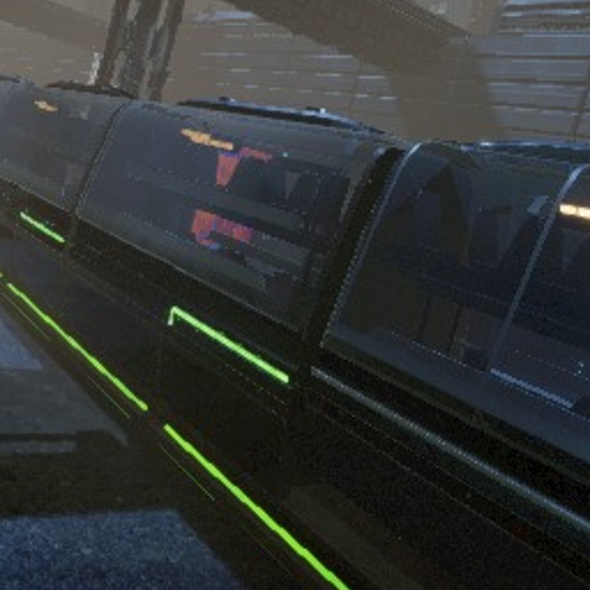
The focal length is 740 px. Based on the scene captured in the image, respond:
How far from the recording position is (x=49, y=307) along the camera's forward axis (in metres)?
18.1

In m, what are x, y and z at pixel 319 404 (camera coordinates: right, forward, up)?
(0.27, 9.15, -1.28)

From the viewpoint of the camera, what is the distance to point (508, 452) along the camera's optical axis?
7118mm

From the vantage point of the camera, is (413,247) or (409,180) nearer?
(413,247)

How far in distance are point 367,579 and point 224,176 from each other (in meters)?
35.5

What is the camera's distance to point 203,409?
11.3 meters

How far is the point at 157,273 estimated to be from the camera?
41.3 ft

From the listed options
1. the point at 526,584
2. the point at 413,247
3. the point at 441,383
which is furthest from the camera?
the point at 413,247

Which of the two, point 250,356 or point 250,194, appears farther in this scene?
point 250,194

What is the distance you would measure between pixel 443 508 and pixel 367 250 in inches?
136

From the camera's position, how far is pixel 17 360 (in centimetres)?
1564

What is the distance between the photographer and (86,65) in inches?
2418

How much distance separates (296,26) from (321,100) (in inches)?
349

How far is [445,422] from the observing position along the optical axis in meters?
7.68

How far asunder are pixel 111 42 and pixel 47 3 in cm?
2857

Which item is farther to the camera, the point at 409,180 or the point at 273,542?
the point at 273,542

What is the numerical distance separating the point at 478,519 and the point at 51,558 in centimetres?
509

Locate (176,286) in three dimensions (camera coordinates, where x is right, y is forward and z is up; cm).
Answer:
(-198, 1208, 18)

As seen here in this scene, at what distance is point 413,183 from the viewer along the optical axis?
9892 millimetres

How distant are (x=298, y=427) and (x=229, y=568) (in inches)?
82.7

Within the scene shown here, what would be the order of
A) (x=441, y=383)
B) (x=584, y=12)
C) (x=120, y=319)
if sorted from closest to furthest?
1. (x=441, y=383)
2. (x=120, y=319)
3. (x=584, y=12)

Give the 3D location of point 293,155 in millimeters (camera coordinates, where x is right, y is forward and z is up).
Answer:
(-143, 38162, 7442)

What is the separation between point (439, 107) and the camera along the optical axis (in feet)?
102
